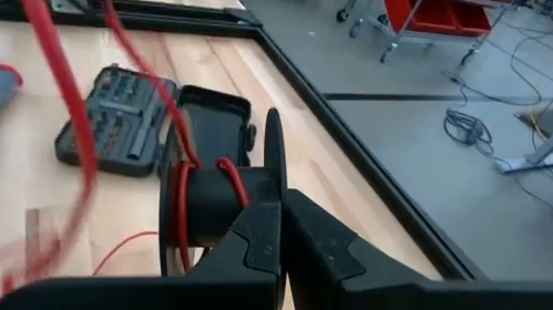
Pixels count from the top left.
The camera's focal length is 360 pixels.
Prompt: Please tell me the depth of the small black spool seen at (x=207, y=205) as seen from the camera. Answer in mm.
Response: Roughly 124 millimetres from the viewpoint.

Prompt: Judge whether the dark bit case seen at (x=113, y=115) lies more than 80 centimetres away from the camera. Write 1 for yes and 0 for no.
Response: 0

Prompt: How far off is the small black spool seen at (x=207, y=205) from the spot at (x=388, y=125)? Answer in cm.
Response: That's roughly 220.6 centimetres.

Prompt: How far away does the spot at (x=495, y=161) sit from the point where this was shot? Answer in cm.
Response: The depth is 232.1 centimetres.

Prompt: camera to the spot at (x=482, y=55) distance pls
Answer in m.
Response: That's 3.927 metres.

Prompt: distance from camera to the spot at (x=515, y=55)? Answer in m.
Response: The depth is 4.266 metres.

